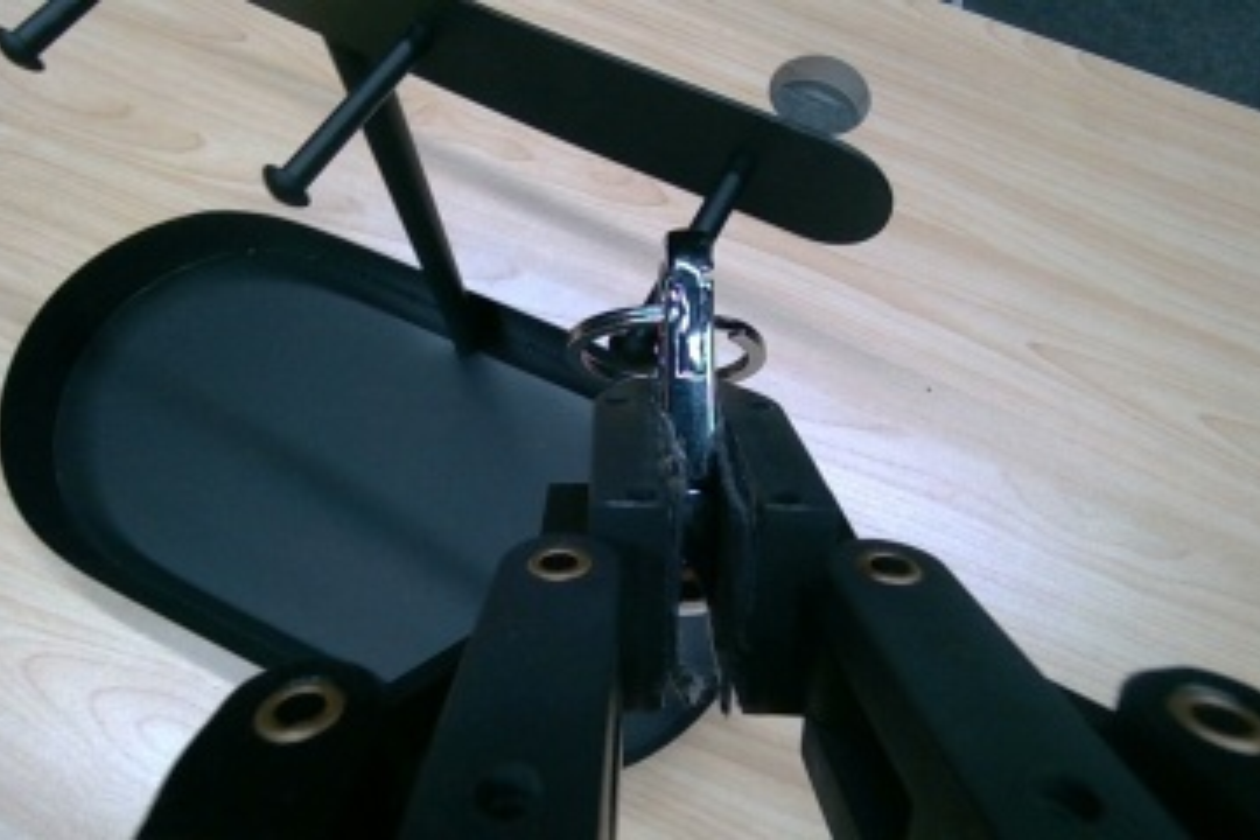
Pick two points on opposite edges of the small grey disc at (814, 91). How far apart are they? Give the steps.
Physical size ≈ 4.8 cm
Edges: (775, 71), (862, 115)
Apparent size = √((862 - 775)² + (115 - 71)²) = 97 px
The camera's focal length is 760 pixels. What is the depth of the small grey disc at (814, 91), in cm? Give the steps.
Depth = focal length × physical size / apparent size = 760 × 4.8 / 97 = 37.6 cm
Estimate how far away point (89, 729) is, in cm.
27.5
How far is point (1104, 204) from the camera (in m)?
0.35
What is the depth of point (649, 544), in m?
0.08
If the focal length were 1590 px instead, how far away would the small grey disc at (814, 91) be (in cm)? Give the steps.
Depth = focal length × physical size / apparent size = 1590 × 4.8 / 97 = 78.7 cm
